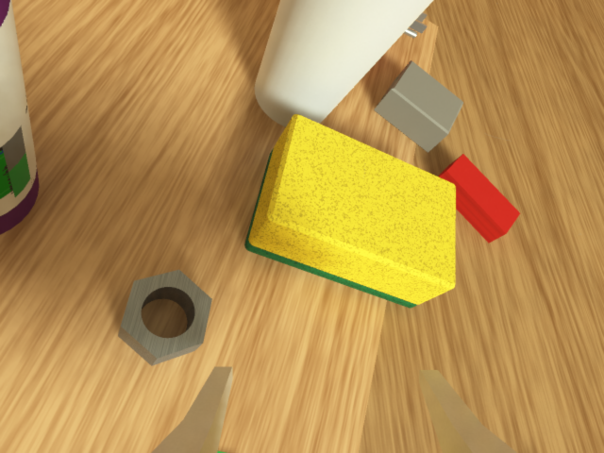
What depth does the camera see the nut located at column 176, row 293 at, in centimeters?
around 19.5 centimeters
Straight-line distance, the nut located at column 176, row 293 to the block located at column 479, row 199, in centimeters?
around 19.7 centimeters
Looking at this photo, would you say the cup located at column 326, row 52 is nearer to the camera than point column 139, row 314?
no
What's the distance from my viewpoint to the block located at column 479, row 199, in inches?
around 11.5 inches
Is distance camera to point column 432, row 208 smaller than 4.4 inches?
no
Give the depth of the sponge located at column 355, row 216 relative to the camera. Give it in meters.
around 0.217 meters
